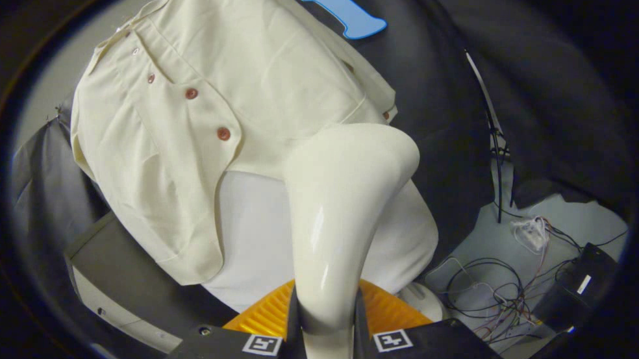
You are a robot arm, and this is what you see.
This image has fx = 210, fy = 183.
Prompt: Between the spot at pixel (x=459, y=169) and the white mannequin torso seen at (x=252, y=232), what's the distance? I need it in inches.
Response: Just about 28 inches.

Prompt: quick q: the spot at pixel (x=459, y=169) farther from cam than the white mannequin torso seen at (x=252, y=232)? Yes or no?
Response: yes

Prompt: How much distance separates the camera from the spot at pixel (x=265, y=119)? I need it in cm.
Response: About 21 centimetres from the camera.

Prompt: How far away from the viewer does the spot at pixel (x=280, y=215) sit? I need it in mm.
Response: It's roughly 223 millimetres from the lens.

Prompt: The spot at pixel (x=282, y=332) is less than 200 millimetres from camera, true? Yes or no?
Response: yes

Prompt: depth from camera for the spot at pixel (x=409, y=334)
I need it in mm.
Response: It's 55 millimetres away.

